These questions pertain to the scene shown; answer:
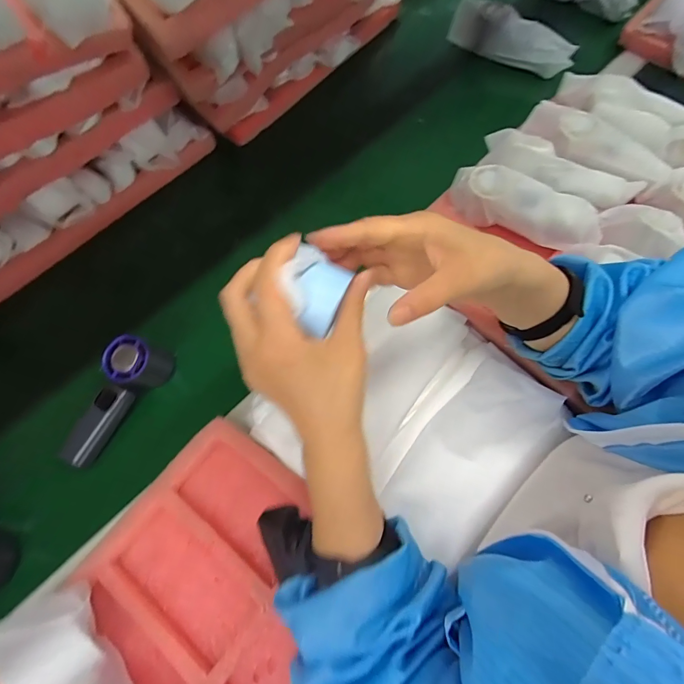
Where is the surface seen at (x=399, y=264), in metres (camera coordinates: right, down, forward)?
(0.045, -0.061, 0.297)

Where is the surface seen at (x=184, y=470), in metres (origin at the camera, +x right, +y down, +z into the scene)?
(-0.165, 0.135, 0.398)

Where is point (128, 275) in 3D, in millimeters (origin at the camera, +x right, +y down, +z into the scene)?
(-377, -117, 671)

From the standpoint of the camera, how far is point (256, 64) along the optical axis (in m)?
0.52

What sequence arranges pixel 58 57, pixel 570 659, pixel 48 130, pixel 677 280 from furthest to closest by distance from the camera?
pixel 48 130
pixel 58 57
pixel 677 280
pixel 570 659

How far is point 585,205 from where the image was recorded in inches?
18.50

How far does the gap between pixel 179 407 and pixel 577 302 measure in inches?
19.12

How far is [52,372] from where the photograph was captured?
2.084 feet

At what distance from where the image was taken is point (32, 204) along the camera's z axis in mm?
494

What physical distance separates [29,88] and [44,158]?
0.09 m

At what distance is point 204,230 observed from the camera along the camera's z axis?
0.66 meters

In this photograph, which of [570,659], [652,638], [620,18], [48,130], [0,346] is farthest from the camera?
[620,18]

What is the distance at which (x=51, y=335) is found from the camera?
2.091 feet

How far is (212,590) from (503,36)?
90.2 centimetres

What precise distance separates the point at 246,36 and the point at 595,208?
49.4cm

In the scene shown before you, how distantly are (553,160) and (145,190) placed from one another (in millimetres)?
563

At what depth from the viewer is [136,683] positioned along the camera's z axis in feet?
1.09

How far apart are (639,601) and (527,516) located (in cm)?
12.9

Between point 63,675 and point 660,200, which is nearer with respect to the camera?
point 63,675

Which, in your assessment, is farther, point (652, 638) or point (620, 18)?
point (620, 18)

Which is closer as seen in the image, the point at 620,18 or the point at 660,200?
the point at 660,200

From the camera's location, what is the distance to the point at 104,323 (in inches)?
26.59

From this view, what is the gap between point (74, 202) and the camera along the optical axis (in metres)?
0.52
